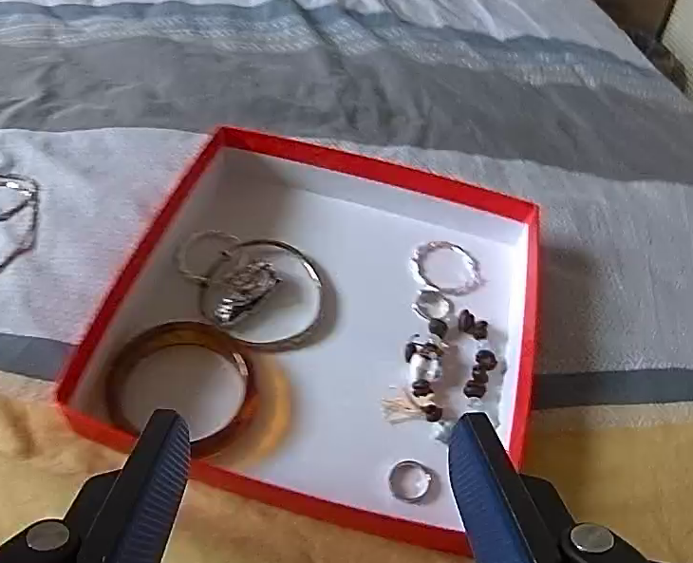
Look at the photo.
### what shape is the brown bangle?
it's a round ring shape.

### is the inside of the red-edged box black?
no, it's white.

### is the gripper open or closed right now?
the gripper is open, with a wide gap between its two fingers.

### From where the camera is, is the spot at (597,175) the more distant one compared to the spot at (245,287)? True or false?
True

